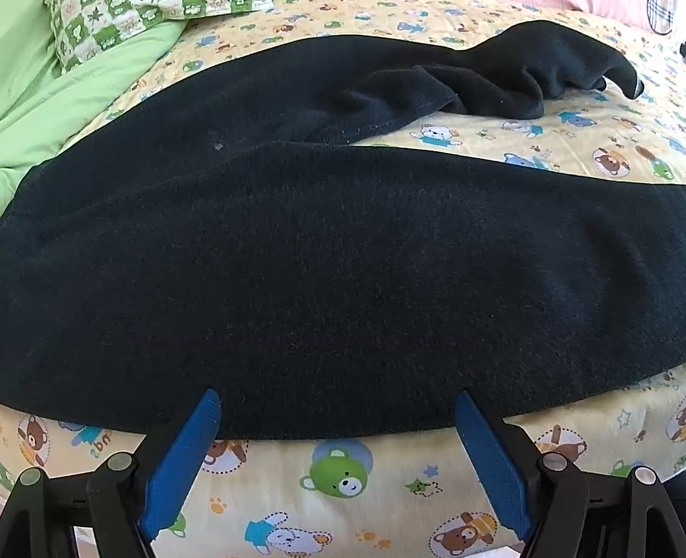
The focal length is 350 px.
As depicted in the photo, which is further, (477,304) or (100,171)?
(100,171)

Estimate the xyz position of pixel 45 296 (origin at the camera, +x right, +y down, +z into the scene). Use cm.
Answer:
(-19.5, 0.9, 17.0)

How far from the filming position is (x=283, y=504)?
122 millimetres

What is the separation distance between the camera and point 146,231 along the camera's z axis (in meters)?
0.191

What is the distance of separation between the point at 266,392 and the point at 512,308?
0.381ft

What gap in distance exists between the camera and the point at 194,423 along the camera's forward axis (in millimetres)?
91

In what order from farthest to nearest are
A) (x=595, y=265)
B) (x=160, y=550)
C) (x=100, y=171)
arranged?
(x=100, y=171), (x=595, y=265), (x=160, y=550)

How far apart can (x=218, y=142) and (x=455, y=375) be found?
22.2cm

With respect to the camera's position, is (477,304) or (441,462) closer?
(441,462)

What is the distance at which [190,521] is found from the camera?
11.9cm

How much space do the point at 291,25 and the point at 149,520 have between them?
538 mm

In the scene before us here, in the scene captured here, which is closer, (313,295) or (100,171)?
(313,295)

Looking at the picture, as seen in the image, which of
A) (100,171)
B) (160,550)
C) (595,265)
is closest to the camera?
(160,550)

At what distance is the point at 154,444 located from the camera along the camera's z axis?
0.245ft

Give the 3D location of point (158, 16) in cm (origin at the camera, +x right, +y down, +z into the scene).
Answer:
(-28.7, -42.1, 38.2)

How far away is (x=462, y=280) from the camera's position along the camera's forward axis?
6.22 inches

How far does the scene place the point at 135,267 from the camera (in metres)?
0.176

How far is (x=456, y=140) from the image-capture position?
0.242 meters

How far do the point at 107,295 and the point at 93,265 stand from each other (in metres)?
0.032

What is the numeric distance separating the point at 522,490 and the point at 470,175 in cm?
17.6

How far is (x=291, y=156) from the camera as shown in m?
0.208

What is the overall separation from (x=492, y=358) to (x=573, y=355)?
0.042m

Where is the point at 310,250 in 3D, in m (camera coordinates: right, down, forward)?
(-0.016, -0.014, 0.173)
